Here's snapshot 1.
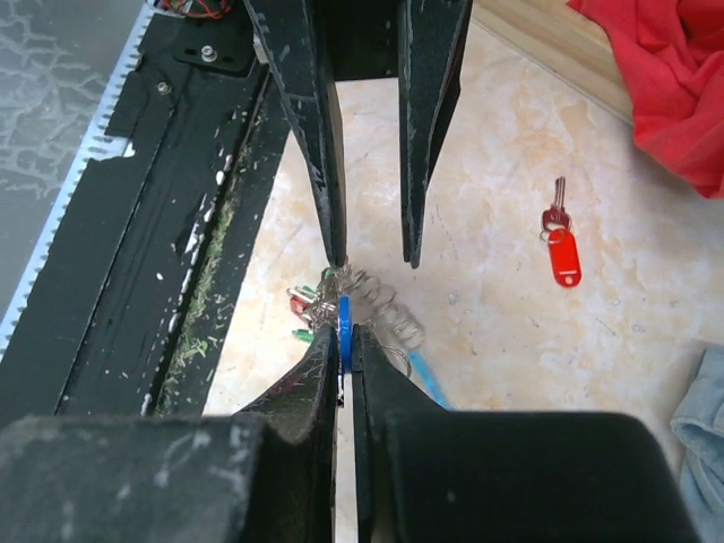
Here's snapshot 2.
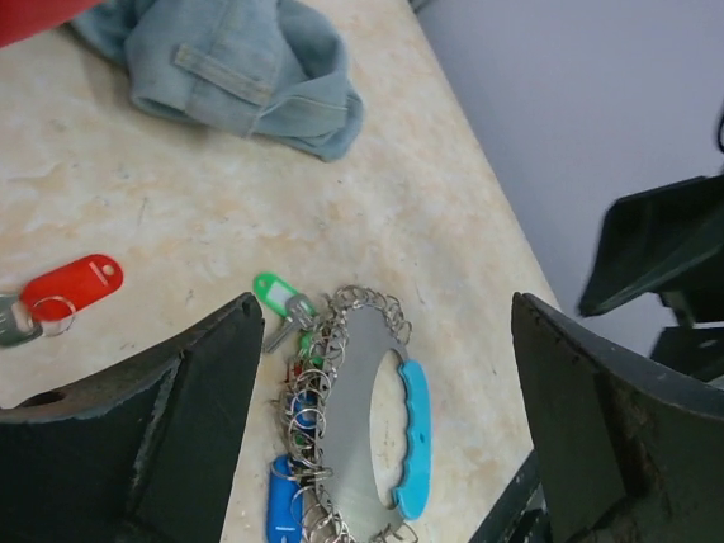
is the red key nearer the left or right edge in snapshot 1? right
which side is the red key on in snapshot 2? left
